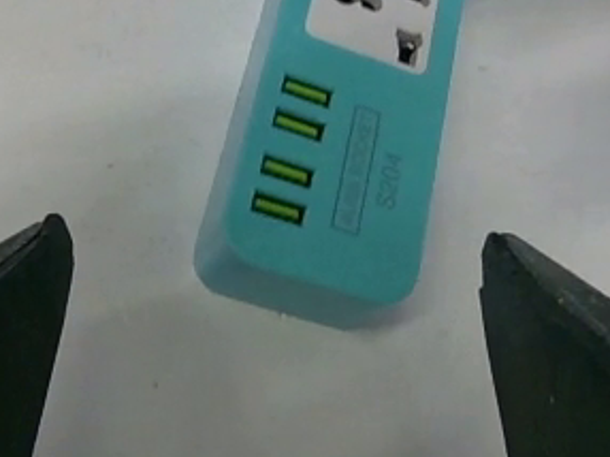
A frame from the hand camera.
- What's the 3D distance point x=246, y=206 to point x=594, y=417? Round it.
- Around 4 inches, point to point.
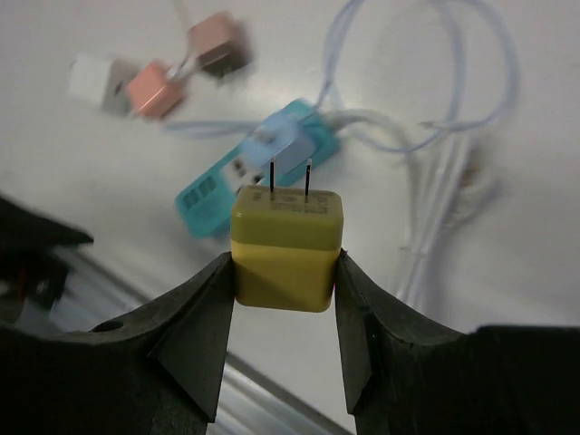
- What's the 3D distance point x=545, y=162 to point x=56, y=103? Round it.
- Around 21 inches, point to point.
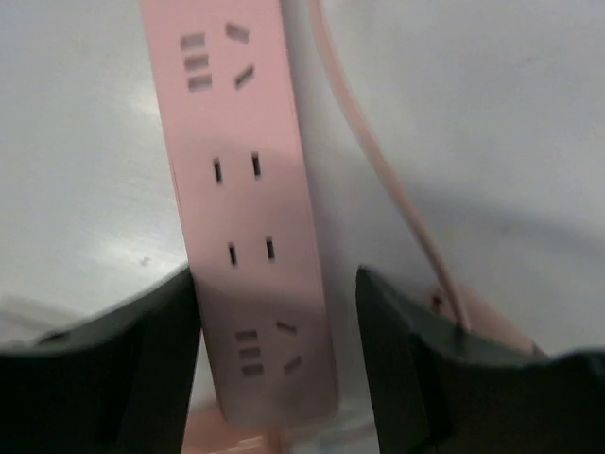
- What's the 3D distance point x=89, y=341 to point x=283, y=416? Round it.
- Around 3 inches, point to point.
